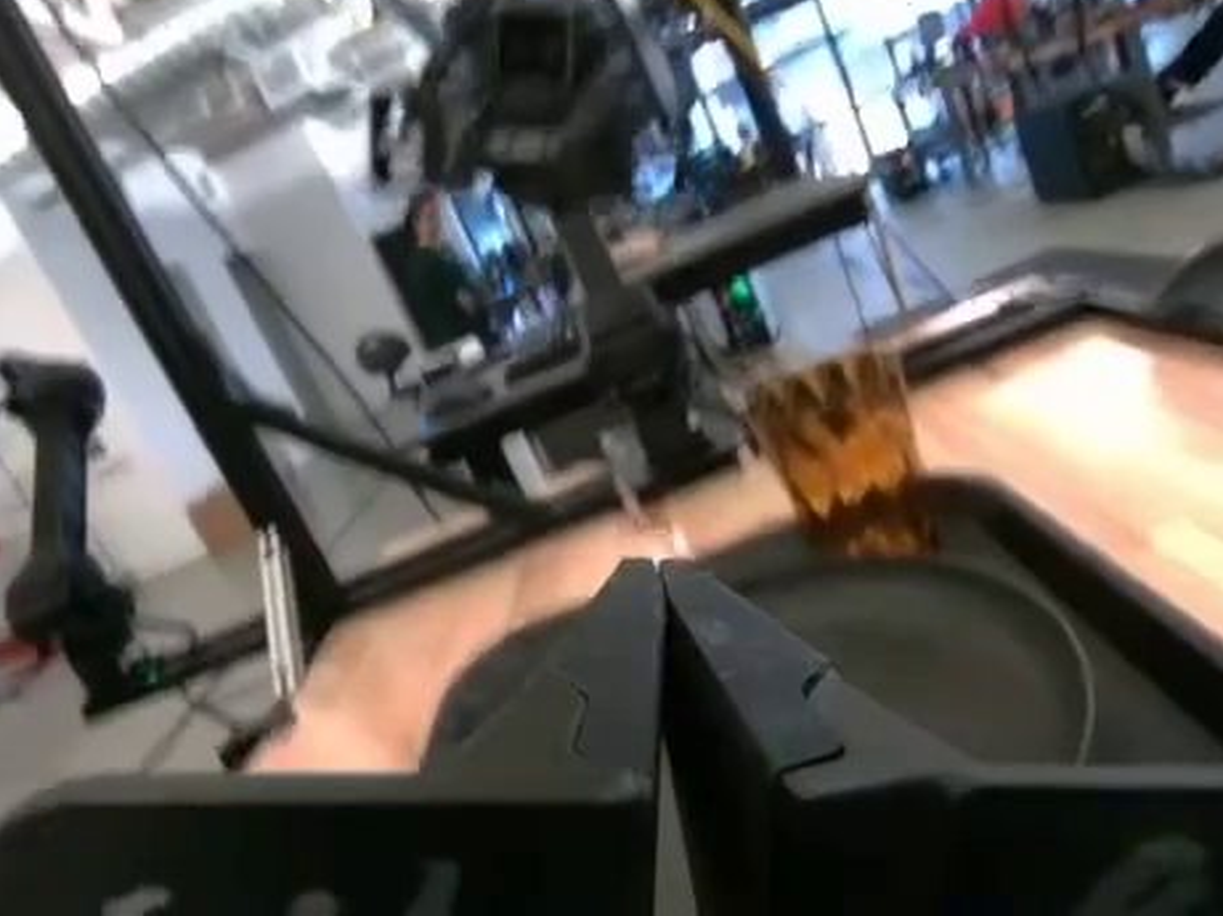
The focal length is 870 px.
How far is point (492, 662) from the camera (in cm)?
55.9
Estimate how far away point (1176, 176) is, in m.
4.209
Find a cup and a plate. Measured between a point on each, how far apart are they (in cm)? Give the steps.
Cup: pixel (842, 450), depth ≈ 48.1 cm
Plate: pixel (937, 654), depth ≈ 38.9 cm
Offset in the image plane ≈ 9.3 cm
Depth offset = 48.1 - 38.9 = 9.2 cm
Distance = sqrt(offset in the image plane^2 + depth offset^2) = sqrt(9.3^2 + 9.2^2) = 13.1 cm
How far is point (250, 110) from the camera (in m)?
4.901
